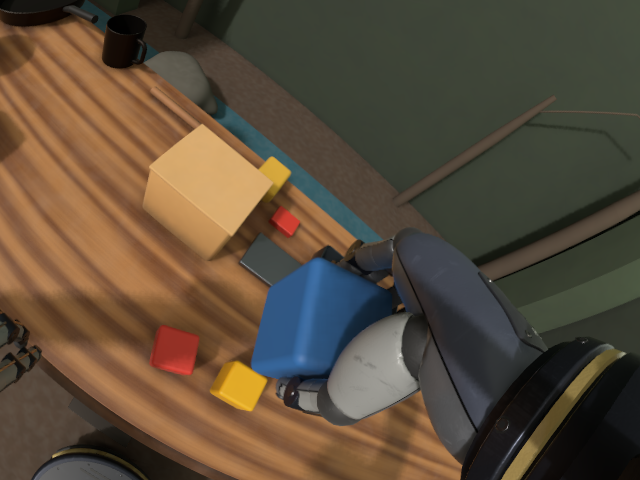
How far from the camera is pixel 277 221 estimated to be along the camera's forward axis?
61.9 centimetres

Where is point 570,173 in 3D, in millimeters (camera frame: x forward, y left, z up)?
(1939, -2040, 541)

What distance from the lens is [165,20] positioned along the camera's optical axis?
6.487ft

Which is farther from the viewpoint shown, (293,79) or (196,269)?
(293,79)

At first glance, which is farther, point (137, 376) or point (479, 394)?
point (137, 376)

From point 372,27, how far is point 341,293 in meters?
2.297

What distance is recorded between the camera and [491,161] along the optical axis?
2.207 meters

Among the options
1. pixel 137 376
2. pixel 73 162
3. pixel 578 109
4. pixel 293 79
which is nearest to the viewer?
pixel 137 376

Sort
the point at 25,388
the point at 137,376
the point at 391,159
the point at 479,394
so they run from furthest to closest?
the point at 391,159
the point at 25,388
the point at 137,376
the point at 479,394

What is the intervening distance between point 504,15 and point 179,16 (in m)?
2.596

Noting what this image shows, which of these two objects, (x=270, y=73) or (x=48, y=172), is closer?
(x=48, y=172)

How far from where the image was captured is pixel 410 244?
0.408 feet

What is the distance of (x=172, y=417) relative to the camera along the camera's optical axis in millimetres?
378

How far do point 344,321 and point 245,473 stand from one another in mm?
434

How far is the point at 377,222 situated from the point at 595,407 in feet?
7.928

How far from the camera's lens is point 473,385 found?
0.213 ft

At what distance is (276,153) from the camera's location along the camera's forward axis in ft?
6.709

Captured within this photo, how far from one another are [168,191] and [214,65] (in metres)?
2.198

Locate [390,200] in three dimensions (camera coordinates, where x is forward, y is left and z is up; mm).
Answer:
(2648, -610, 342)

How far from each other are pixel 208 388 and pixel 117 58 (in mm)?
698

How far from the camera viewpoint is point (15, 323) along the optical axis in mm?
142

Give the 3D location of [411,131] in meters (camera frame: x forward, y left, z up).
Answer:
(2.319, -0.728, 0.864)

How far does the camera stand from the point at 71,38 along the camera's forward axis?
48.2 centimetres
